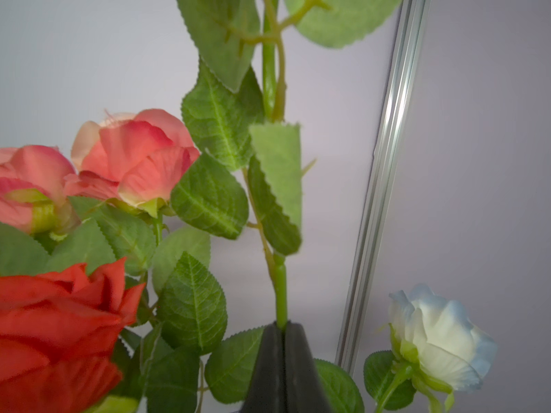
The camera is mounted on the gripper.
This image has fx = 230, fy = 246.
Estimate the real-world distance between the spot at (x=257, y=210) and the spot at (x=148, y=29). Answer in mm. 339 millimeters
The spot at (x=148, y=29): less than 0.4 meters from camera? yep
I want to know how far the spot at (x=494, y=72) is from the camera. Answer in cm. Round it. 36 centimeters
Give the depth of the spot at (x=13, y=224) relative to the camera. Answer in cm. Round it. 11 centimeters
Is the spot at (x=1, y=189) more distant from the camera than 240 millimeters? nope
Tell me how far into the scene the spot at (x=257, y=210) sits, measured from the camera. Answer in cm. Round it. 8 centimeters
